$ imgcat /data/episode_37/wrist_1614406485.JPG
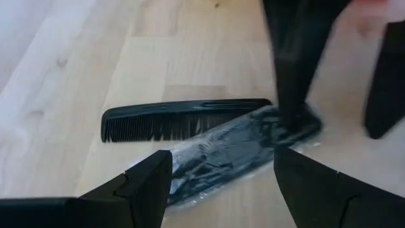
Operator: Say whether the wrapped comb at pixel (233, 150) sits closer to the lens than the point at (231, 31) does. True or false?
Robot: true
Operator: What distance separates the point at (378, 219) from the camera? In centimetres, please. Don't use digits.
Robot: five centimetres
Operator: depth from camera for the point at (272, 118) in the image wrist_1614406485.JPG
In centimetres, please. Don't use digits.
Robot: fifteen centimetres
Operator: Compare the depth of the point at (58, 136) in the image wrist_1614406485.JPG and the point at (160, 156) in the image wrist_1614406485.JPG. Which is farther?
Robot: the point at (58, 136) in the image wrist_1614406485.JPG
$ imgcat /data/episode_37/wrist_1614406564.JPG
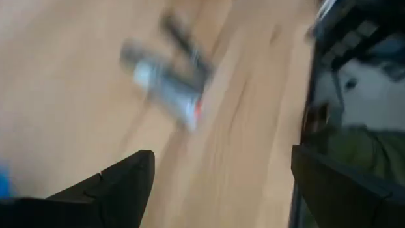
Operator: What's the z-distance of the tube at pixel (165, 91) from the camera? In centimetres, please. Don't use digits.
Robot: twenty-nine centimetres
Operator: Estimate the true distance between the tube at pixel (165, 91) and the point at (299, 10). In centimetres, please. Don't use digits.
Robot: thirty-eight centimetres
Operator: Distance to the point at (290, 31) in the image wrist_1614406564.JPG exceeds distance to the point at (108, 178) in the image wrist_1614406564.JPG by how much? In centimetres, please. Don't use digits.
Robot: thirty-six centimetres
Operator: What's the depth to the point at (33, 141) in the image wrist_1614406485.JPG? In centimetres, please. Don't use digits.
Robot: fifteen centimetres
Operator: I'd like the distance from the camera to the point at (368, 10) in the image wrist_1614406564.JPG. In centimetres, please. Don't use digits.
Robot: fifty-seven centimetres
